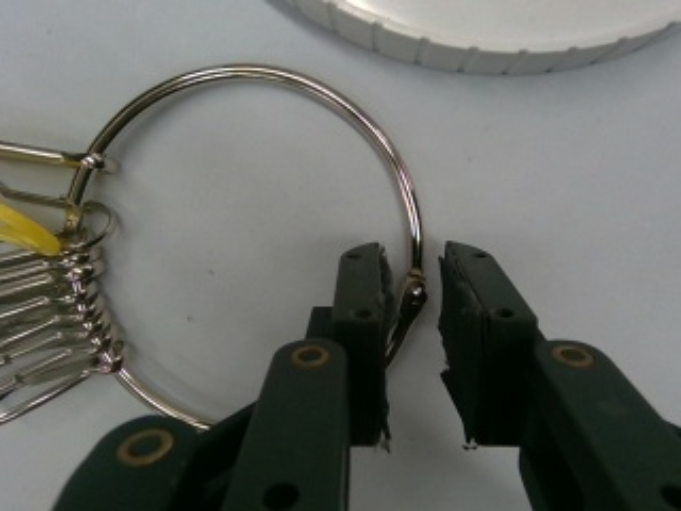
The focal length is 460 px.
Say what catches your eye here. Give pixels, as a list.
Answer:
- large key ring (275,192)

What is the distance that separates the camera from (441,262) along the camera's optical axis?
111 mm

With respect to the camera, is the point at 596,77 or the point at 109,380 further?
the point at 109,380

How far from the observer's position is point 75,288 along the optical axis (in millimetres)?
115

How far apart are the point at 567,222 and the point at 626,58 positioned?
0.132 ft

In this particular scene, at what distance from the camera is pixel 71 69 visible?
0.377ft

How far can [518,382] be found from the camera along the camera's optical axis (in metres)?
0.072

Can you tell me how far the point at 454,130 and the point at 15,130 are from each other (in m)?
0.107

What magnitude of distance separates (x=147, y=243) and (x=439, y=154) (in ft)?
0.248

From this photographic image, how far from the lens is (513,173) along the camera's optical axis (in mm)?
109

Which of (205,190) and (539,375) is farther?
(205,190)

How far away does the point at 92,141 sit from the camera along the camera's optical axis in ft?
0.368

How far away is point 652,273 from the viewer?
0.109 meters

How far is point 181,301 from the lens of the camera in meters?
0.121

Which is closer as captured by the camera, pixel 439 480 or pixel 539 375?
pixel 539 375

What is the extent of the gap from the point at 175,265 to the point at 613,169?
110 millimetres

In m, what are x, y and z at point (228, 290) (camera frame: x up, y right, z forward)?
(-0.009, -0.028, 0.119)

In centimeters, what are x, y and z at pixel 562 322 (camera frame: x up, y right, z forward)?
(-1.7, 5.6, 11.3)
